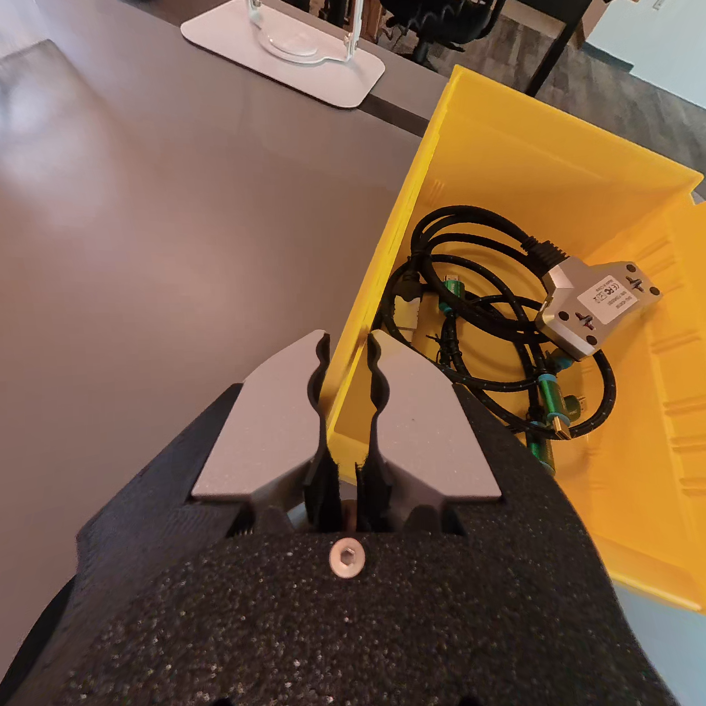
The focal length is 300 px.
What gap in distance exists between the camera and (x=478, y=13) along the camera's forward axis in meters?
1.309

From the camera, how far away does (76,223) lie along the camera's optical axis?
8.40 inches

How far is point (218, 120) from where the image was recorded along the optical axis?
0.974ft

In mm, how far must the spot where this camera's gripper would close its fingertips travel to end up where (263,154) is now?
251

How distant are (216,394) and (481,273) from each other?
0.226m

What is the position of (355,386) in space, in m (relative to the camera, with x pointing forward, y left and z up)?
(0.201, -0.002, -0.023)

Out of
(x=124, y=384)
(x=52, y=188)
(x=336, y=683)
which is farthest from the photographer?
(x=52, y=188)

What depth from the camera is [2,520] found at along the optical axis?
0.138 m

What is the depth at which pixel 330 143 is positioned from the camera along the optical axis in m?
0.321

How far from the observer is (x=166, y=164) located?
25.6 centimetres

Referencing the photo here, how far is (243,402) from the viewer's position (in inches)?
3.41

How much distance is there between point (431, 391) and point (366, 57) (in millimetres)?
539

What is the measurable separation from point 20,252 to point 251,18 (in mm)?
424

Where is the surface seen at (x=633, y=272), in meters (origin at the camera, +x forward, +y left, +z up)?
(0.218, -0.207, 0.059)

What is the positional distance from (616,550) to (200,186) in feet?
1.213

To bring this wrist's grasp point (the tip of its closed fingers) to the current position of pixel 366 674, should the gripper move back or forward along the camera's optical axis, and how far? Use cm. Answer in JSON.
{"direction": "back", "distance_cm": 10.6}

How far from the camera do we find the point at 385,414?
8.3cm

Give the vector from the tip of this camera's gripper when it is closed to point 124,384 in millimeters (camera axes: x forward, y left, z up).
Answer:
(30, 133, -27)

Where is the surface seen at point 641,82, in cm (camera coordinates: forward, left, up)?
(303.4, -295.1, 277.0)

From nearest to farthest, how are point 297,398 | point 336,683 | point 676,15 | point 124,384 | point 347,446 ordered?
point 336,683, point 297,398, point 347,446, point 124,384, point 676,15

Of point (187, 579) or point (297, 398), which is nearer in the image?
point (187, 579)

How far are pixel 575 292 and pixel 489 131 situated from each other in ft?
0.495

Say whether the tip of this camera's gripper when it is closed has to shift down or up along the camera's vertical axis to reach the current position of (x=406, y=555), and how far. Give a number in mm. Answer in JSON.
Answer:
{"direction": "down", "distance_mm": 43}

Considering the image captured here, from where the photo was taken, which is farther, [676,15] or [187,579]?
[676,15]

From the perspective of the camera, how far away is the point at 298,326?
216mm

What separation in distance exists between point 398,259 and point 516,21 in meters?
4.691
